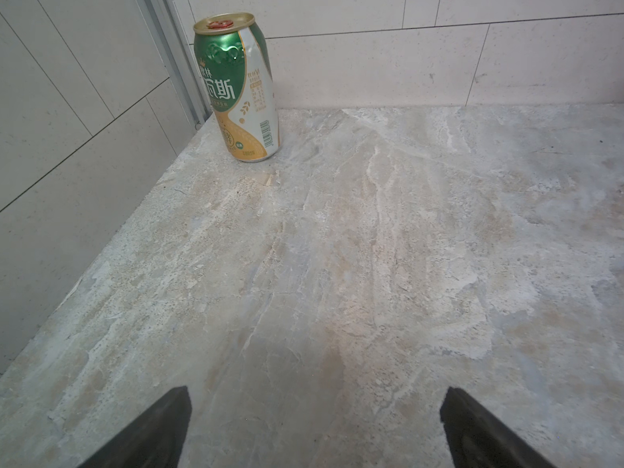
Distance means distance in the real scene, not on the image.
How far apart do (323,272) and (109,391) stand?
0.157 m

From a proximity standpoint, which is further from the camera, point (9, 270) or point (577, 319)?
point (9, 270)

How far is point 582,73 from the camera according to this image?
335 mm

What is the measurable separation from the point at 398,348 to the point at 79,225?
312mm

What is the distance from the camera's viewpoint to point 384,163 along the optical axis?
0.944 ft

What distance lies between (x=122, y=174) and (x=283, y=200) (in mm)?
195

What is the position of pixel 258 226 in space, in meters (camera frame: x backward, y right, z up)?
(-0.248, -0.050, 0.006)

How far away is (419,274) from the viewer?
0.640 ft

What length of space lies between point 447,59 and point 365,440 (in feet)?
1.335

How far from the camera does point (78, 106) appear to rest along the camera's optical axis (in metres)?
0.266

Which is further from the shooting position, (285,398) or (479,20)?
(479,20)

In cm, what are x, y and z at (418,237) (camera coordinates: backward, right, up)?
(-21.8, 8.7, -0.3)

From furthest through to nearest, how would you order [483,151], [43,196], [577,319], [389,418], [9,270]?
[483,151], [43,196], [9,270], [577,319], [389,418]

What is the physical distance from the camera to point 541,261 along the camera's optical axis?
192 millimetres

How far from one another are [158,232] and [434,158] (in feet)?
0.945

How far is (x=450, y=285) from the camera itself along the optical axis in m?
0.187

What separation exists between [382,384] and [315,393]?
1.55 inches

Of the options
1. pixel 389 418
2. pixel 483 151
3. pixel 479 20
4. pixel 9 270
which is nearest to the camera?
pixel 389 418

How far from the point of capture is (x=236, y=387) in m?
0.160

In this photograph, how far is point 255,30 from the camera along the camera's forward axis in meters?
0.246

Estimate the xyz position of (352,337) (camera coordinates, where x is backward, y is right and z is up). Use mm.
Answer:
(-172, 26, -63)

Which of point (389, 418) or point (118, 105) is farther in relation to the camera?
point (118, 105)

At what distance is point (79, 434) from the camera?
0.154 metres
